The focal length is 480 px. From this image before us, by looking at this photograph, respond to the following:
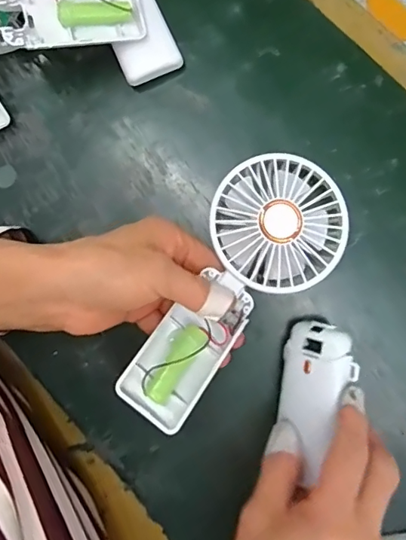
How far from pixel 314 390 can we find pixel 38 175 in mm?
240

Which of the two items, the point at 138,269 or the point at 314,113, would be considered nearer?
the point at 138,269

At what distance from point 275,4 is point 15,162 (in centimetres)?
23.1

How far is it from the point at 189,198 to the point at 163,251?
0.233 ft

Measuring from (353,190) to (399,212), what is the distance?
36mm

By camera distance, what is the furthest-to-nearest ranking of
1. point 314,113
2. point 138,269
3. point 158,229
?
1. point 314,113
2. point 158,229
3. point 138,269

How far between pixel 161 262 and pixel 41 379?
0.14 m

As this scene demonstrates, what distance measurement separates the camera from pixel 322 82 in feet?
1.10

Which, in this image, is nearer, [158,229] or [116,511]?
[158,229]

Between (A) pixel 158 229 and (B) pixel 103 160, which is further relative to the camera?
(B) pixel 103 160

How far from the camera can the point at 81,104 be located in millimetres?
348

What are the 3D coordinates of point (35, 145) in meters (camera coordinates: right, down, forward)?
(-0.125, -0.094, 0.349)

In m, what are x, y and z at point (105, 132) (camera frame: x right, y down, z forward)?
(-0.073, -0.104, 0.348)

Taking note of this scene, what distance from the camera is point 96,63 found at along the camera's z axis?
0.35 metres

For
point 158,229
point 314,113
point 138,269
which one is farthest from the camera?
point 314,113

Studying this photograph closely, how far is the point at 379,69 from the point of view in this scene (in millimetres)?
331

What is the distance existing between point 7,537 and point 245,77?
29.9 centimetres

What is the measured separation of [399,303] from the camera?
0.35 m

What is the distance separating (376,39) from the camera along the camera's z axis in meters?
0.33

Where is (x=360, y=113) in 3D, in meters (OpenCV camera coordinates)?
(0.117, -0.117, 0.337)

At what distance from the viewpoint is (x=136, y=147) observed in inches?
13.67

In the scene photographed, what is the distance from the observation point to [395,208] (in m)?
0.34

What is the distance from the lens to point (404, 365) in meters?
0.35
